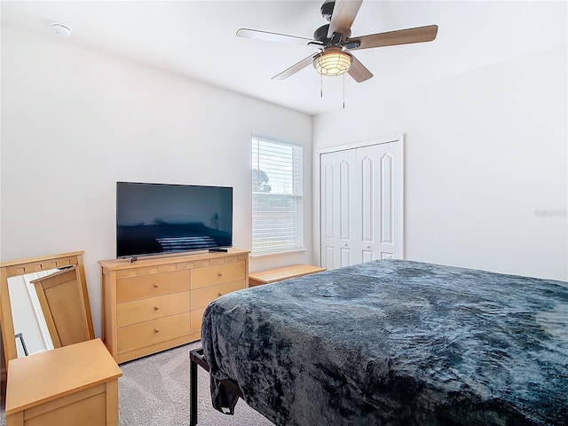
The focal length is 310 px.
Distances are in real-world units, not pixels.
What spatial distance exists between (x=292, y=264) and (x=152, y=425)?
294cm

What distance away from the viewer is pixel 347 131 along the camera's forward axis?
4.38m

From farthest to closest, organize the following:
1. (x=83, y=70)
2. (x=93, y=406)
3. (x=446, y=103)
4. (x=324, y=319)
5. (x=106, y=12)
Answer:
(x=446, y=103), (x=83, y=70), (x=106, y=12), (x=93, y=406), (x=324, y=319)

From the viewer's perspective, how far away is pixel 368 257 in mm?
4156

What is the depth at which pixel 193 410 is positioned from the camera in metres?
1.82

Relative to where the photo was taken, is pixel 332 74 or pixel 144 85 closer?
pixel 332 74

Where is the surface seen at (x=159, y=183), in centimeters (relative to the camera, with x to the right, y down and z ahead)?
(-130, -31, 319)

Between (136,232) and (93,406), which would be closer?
(93,406)

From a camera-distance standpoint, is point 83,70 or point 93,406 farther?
point 83,70

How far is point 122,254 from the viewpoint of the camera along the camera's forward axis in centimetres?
271

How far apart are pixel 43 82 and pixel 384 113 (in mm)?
3613

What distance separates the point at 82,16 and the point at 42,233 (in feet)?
5.66

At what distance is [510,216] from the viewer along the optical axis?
301 centimetres

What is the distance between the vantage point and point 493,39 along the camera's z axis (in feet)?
8.55

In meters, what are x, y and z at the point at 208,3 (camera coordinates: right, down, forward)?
(-0.53, -1.47, 2.14)

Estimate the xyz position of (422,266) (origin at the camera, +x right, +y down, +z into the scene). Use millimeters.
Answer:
(1126, 438, 2494)

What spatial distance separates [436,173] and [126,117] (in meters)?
3.38

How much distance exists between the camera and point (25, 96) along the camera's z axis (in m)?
2.47

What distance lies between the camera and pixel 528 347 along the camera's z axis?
1.06 metres

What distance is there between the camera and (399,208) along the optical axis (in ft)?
12.5

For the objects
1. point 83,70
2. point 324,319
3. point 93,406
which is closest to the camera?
point 324,319

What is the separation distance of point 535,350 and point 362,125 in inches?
141

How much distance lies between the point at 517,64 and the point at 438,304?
280 cm
